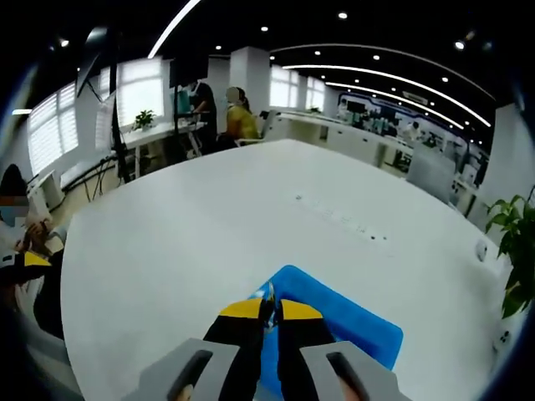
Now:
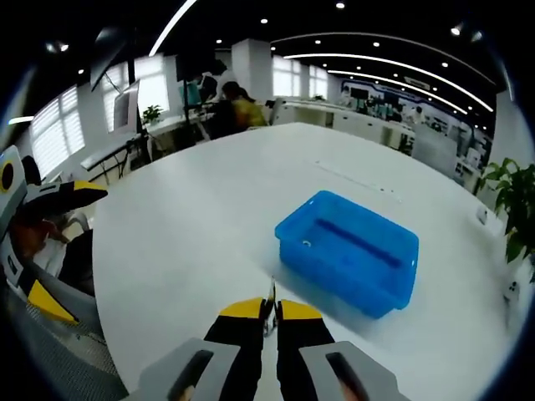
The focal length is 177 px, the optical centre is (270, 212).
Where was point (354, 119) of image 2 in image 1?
[348, 133]
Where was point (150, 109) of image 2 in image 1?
[143, 113]
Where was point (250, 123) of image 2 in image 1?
[241, 133]
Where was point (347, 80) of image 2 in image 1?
[344, 93]
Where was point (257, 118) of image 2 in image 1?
[250, 127]
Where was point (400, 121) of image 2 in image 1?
[395, 136]
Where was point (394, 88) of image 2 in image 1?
[392, 103]
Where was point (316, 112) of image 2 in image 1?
[311, 125]
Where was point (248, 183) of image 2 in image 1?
[211, 228]
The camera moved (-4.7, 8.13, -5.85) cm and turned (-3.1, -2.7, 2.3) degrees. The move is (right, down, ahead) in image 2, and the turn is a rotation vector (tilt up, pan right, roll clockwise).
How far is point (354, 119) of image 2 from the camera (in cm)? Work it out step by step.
Same point in image 1: (348, 133)
Lens distortion: too large to triangulate
Estimated depth ≈ 204.7 cm
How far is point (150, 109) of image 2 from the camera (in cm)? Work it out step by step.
Same point in image 1: (143, 113)
Lens distortion: too large to triangulate
Estimated depth ≈ 198.7 cm
